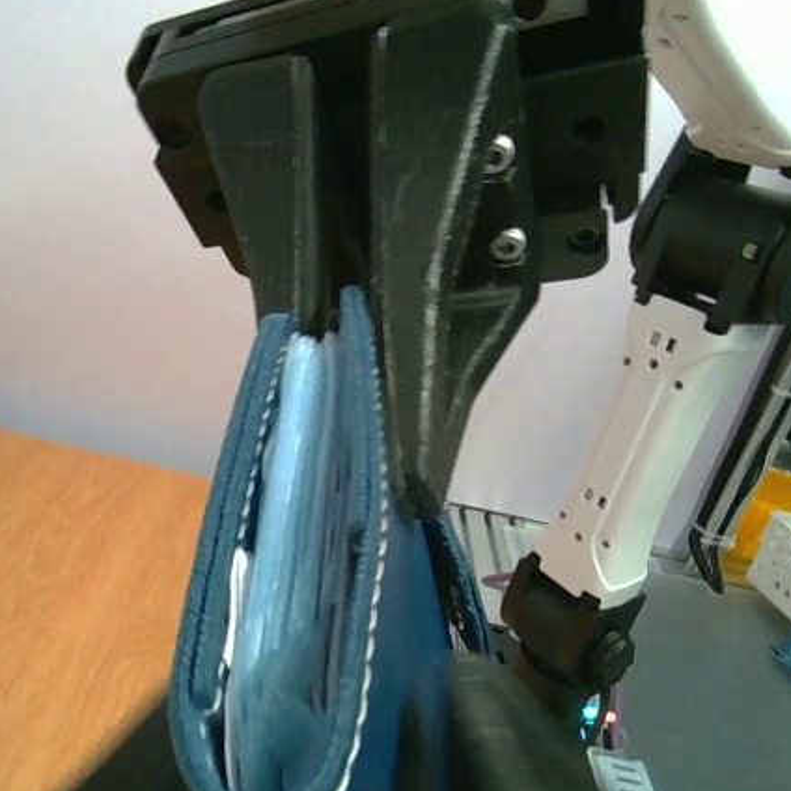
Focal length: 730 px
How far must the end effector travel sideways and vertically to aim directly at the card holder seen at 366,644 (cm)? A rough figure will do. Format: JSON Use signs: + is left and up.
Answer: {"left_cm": 0, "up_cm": 2}
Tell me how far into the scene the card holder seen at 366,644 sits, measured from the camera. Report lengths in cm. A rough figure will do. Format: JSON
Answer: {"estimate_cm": 8}
